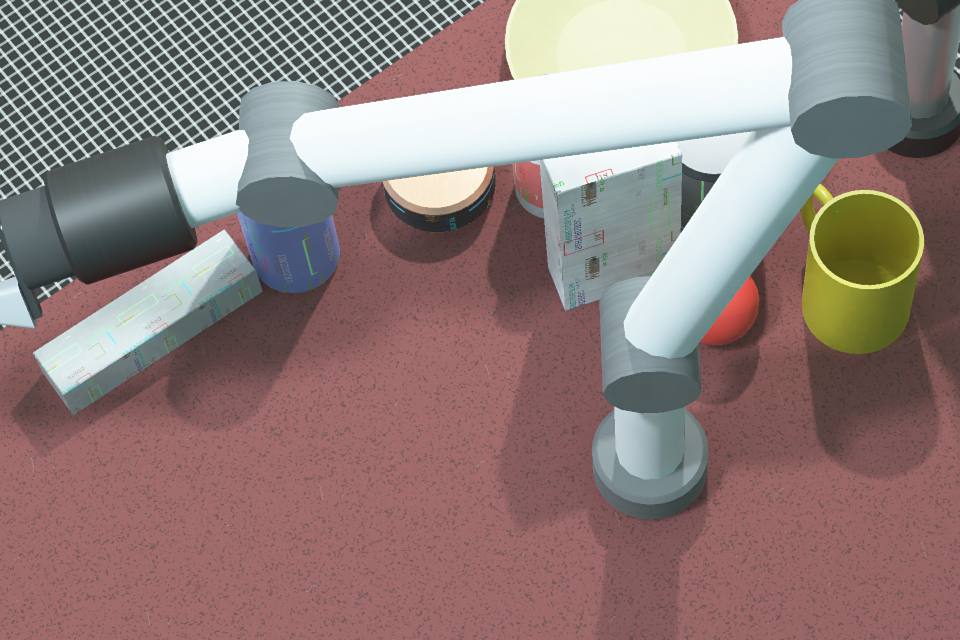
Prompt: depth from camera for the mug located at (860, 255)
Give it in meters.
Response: 1.77 metres

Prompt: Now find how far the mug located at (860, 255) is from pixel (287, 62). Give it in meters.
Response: 1.22 metres

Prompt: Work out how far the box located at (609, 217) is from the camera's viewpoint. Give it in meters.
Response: 1.68 metres

